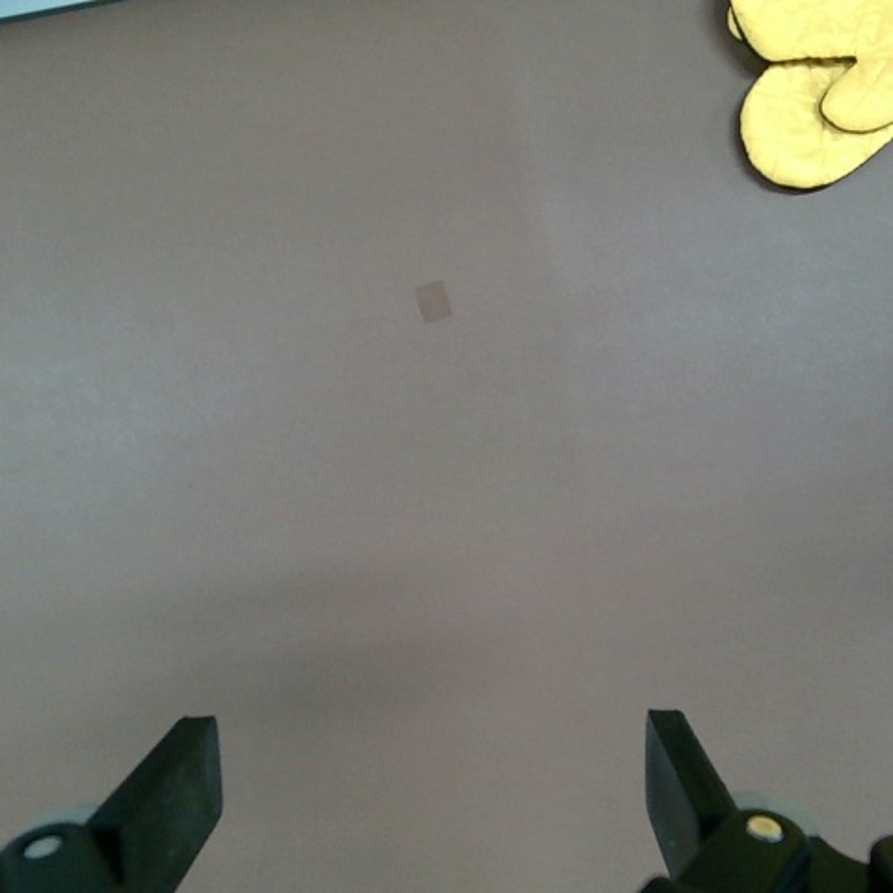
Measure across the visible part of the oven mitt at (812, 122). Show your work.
Real size ≈ 10.0 cm
Edges: (763, 73), (856, 167)
Size in the image = sqrt((856 - 763)^2 + (167 - 73)^2) = 132 px
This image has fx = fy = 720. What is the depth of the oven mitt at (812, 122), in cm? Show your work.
Distance from the camera = focal length * real size / size in the image = 720 * 10.0 / 132 = 54.5 cm
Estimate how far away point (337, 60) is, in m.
0.573
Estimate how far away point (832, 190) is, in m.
0.557
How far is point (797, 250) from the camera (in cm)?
56.1
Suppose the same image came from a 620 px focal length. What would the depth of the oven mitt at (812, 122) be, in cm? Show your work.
Distance from the camera = focal length * real size / size in the image = 620 * 10.0 / 132 = 47.0 cm
